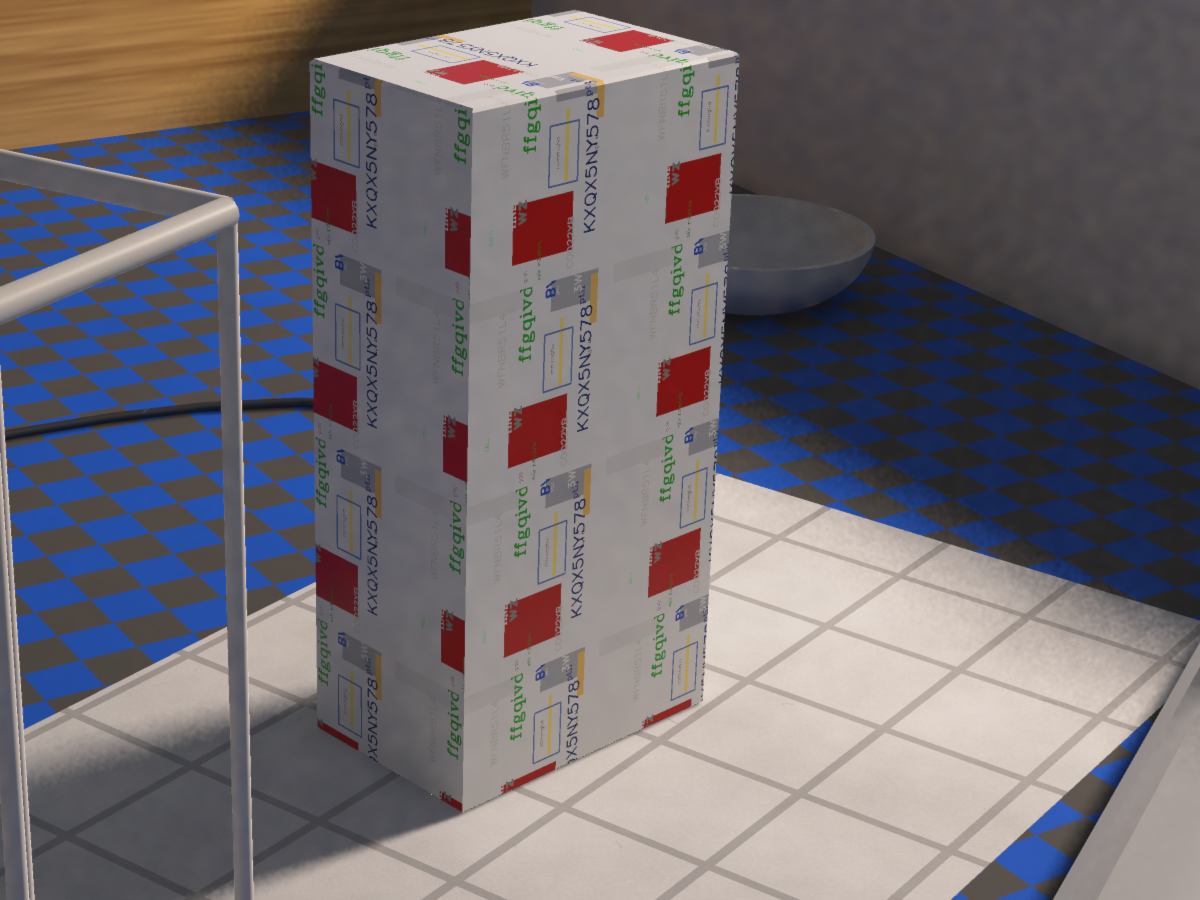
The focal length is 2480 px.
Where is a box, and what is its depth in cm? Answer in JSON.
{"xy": [515, 390], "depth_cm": 59.0}
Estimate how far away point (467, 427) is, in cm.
58.2
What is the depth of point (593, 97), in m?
0.578
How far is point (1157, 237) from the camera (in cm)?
93.6
